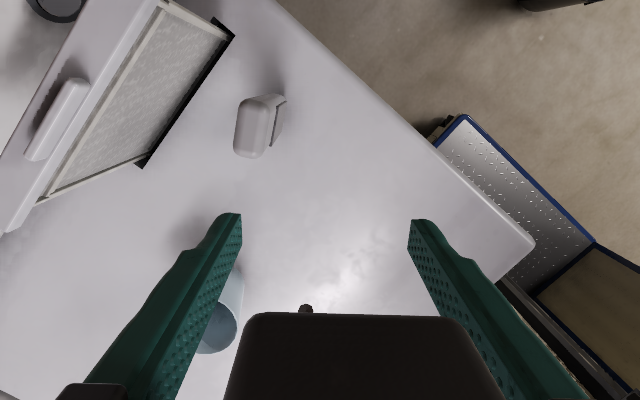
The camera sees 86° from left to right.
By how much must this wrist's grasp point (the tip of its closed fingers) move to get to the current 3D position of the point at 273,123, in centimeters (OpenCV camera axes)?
(-4.3, -8.1, 12.7)

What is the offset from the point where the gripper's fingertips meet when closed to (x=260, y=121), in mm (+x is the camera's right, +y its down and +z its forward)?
(-46, -72, 81)

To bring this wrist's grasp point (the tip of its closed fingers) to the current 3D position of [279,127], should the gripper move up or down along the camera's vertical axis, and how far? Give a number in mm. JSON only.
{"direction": "up", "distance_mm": 89}

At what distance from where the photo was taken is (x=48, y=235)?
0.457 meters

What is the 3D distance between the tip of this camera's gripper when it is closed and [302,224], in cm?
29.3

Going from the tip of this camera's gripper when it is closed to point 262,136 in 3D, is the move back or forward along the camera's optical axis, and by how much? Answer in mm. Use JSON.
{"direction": "forward", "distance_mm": 87}

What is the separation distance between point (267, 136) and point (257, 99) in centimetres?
2.8

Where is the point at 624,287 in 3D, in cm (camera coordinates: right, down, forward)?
(100.9, 29.0, 114.1)

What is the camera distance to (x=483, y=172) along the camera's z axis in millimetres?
1229

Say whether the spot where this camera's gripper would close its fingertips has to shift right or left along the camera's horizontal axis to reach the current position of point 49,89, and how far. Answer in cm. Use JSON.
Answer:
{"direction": "left", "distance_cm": 16.7}

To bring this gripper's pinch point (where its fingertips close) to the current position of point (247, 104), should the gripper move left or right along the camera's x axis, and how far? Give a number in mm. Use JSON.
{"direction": "left", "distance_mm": 55}

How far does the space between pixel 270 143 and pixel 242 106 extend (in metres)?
0.061

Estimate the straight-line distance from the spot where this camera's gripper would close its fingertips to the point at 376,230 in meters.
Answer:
0.306

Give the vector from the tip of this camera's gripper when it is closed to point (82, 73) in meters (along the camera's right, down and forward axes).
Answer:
(-0.145, -0.091, 0.038)

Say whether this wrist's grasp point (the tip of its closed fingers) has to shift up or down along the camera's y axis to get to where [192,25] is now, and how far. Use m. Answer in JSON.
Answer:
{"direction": "up", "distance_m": 0.168}

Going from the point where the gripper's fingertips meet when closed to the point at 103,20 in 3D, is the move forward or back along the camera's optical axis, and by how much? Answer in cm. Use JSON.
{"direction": "forward", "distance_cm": 3.0}

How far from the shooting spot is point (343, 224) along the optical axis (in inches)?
18.11

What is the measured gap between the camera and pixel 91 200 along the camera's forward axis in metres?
0.442

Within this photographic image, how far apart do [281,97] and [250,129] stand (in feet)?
0.444

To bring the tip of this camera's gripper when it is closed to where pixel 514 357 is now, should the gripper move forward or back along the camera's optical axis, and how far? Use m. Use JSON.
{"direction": "back", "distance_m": 0.083}
